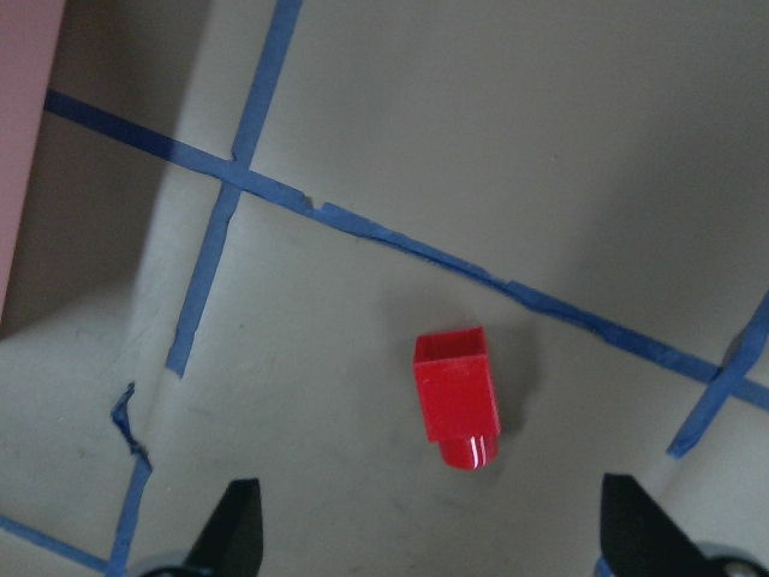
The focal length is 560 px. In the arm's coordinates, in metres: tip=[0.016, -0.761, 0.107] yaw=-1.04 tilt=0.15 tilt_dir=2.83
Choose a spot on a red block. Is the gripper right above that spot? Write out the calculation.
Red block: at (452, 372)
Spot straight below the gripper: (434, 393)
Offset right in the image ~ 0.007 m
Offset up in the image ~ 0.008 m
Image right, in the arm's axes = (cos(yaw), sin(yaw)) = (cos(-1.04), sin(-1.04)) = (0.506, -0.862)
Image up, in the arm's axes = (-sin(yaw), cos(yaw)) = (0.862, 0.506)
Move = offset right * image right + offset up * image up = 0.007 * (0.506, -0.862) + 0.008 * (0.862, 0.506) = (0.010, -0.002) m
Goal = tip + move = (0.016, -0.761) + (0.010, -0.002) = (0.026, -0.763) m
Length of the move = sqrt(0.010**2 + (-0.002)**2) = 0.010 m
Lined up (within 0.02 m)? 0.010 < 0.02, so yes
